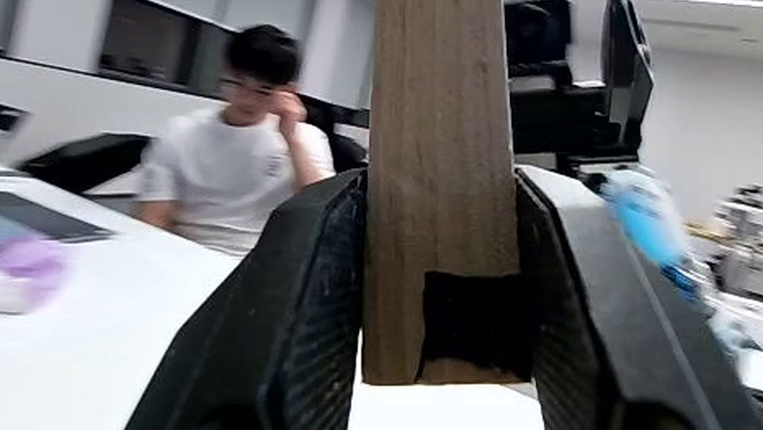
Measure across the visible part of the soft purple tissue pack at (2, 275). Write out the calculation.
Real size ≈ 8.2 cm
Edges: (2, 247), (2, 311)
Size in pixels = 311 - 247 = 64 px
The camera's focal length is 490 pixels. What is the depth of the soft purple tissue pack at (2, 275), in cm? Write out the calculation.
Depth = focal length · real size / size in pixels = 490 · 8.2 / 64 = 62.8 cm
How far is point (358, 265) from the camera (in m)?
0.085
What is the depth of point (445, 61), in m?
0.102
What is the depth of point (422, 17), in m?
0.105
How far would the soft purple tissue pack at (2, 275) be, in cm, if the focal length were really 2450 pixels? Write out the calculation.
Depth = focal length · real size / size in pixels = 2450 · 8.2 / 64 = 313.9 cm
